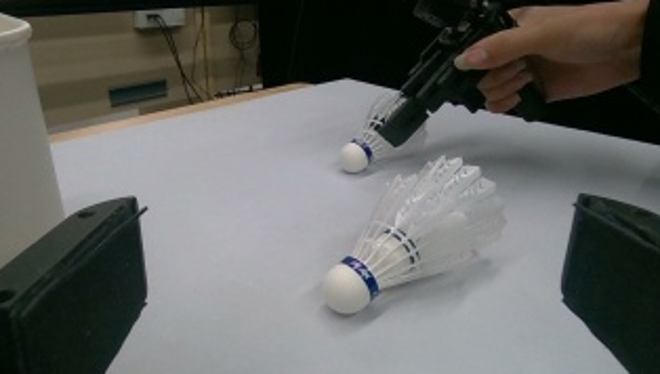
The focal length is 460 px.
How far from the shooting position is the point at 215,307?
0.786 feet

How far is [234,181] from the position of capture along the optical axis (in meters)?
0.381

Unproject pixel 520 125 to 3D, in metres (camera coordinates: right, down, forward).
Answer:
(0.218, -0.072, 0.539)

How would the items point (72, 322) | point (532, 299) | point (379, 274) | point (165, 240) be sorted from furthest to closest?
point (165, 240) → point (532, 299) → point (379, 274) → point (72, 322)

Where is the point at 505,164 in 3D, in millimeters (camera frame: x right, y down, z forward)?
(161, -20, 430)

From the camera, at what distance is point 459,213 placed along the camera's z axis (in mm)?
252

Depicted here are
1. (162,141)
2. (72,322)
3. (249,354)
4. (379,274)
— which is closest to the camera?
(72,322)

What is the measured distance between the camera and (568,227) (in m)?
0.330

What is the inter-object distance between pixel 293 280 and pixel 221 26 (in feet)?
5.347

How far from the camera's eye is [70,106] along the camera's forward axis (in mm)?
1403

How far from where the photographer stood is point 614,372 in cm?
21.2

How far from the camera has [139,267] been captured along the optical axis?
0.087 m

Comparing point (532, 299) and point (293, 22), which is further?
point (293, 22)

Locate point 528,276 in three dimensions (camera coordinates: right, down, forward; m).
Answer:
(0.117, 0.053, 0.276)

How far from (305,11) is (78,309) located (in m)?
1.556

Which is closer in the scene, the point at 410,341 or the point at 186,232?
the point at 410,341

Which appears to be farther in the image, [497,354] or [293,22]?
[293,22]

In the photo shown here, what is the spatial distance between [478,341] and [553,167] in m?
0.260

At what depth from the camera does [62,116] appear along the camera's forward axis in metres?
1.395

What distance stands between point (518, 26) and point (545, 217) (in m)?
0.149

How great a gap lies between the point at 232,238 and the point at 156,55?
4.738ft

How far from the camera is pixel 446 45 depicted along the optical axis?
0.396 m

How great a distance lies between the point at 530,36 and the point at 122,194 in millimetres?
335
